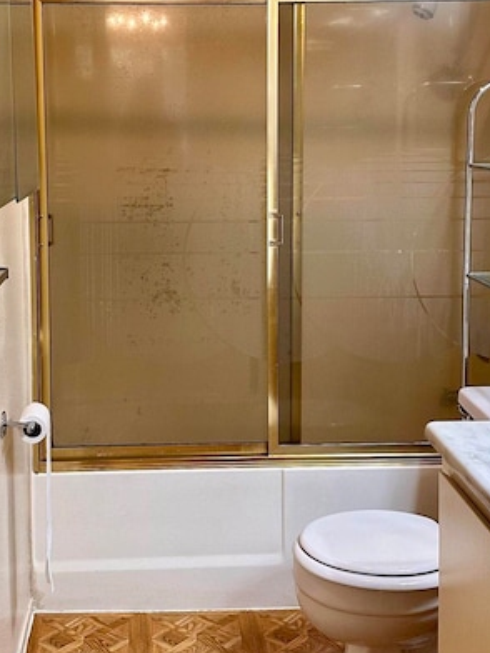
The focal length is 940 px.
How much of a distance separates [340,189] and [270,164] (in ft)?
0.82

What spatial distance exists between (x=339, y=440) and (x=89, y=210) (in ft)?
3.53

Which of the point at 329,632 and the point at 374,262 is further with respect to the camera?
the point at 374,262

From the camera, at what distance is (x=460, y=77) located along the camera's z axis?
9.40ft

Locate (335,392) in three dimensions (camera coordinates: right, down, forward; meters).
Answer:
(0.29, 0.21, 3.10)

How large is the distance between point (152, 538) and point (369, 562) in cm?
84

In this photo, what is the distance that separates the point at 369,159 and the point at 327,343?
0.61m

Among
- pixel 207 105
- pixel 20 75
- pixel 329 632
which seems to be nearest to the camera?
pixel 20 75

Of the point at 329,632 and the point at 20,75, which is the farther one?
the point at 329,632

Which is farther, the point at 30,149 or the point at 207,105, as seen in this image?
the point at 207,105

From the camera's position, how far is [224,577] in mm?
2984

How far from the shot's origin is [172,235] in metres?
2.94

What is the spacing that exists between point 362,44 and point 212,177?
62 centimetres

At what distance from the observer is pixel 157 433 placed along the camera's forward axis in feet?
10.0

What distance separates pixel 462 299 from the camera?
298 centimetres

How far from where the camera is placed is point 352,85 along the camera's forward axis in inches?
114

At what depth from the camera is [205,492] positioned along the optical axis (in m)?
2.97

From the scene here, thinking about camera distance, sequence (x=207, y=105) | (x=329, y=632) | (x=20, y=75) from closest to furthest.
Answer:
(x=20, y=75) < (x=329, y=632) < (x=207, y=105)

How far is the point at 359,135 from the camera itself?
292cm

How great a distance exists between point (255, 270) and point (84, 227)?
21.8 inches

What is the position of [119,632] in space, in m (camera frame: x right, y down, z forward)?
(-0.37, 0.88, 2.84)

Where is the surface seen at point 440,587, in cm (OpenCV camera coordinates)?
(40, 53, 203)

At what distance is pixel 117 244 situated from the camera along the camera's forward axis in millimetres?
2926
